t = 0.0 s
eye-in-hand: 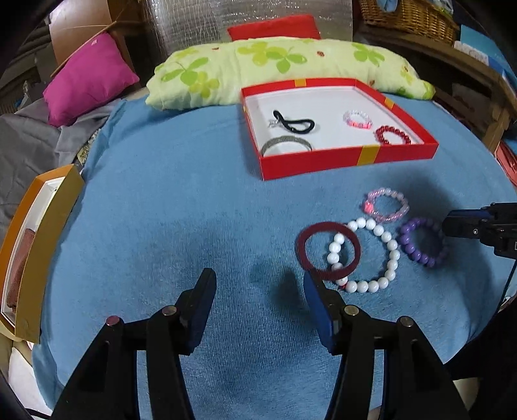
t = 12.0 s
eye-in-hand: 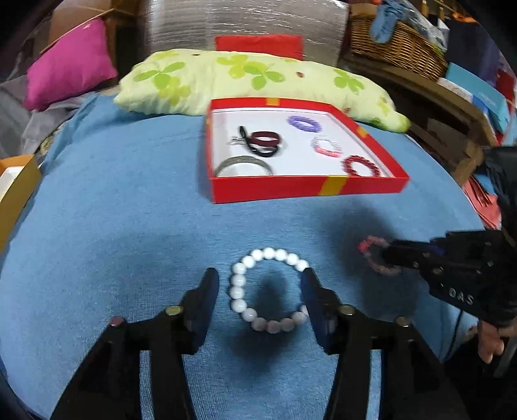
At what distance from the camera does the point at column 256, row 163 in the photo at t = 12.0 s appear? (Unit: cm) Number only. 23.3
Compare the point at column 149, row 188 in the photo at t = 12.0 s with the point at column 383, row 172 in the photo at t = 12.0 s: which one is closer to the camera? point at column 149, row 188 in the photo at t = 12.0 s
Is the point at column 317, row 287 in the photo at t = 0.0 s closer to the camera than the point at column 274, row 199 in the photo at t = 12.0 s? Yes
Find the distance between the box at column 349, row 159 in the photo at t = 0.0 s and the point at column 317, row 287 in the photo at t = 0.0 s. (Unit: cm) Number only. 15.8
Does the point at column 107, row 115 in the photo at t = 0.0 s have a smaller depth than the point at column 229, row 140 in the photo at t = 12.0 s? No
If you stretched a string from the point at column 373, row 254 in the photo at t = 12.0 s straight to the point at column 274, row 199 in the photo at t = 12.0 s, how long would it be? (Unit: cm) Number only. 11.3
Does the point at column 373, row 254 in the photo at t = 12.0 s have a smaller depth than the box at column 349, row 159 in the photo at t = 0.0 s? Yes
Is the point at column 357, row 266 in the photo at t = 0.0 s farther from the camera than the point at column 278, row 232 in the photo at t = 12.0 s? No
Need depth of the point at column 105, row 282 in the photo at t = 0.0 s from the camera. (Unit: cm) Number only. 16.4
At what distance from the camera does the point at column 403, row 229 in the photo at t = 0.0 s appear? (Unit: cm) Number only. 14.7
